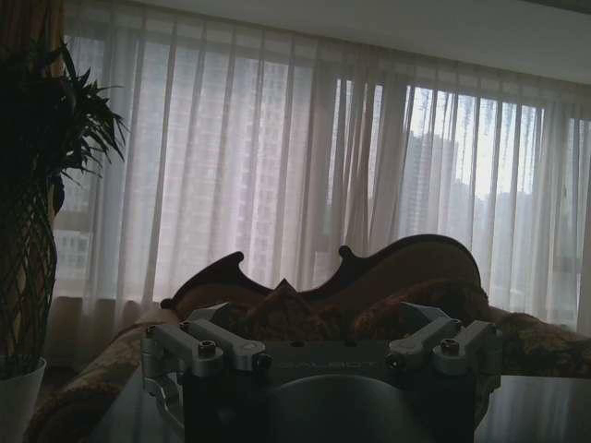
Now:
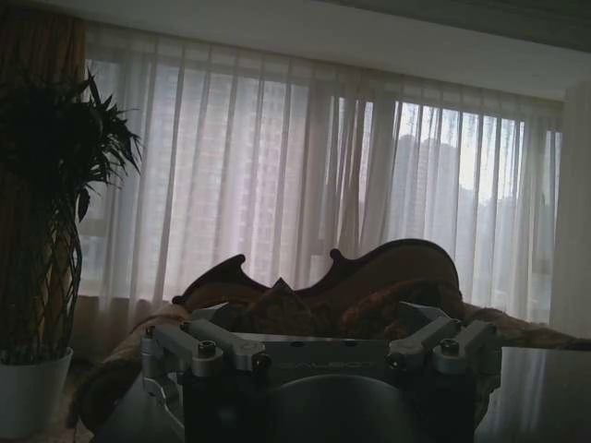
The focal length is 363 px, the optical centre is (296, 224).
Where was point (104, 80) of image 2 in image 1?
[87, 60]
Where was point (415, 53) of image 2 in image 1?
[433, 27]
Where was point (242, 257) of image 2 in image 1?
[240, 254]
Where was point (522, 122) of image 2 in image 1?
[543, 108]
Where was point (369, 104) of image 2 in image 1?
[379, 88]
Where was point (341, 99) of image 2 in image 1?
[348, 82]
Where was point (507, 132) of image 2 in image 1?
[527, 119]
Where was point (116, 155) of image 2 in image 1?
[98, 140]
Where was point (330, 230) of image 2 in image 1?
[336, 225]
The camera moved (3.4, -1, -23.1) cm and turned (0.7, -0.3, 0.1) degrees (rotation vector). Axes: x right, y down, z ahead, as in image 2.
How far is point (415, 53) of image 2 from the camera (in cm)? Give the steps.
Same point in image 1: (433, 27)
Lens distortion: small
Without the rotation = (433, 27) rotated by (-0.7, 0.3, -0.1) degrees = (434, 32)
Shift in y = 32 − 53 = -21 px
Pixels from centre = 32 − 224 = -192 px
Depth = (focal length × move down − pixels from centre × move ahead) ÷ shift = (363 × (-1) − (-192) × (-23.1)) ÷ (-21) = (-363 − 4435.2) ÷ (-21) = -4798.2 ÷ (-21) = 228.5 cm
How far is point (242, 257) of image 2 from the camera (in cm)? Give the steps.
Same point in image 1: (240, 254)
Lens distortion: small
Without the rotation = (240, 254) rotated by (-0.7, 0.3, -0.1) degrees = (242, 259)
Shift in y = 259 − 257 = 2 px, too small to triangulate
Estimated depth ≈ 202.9 cm
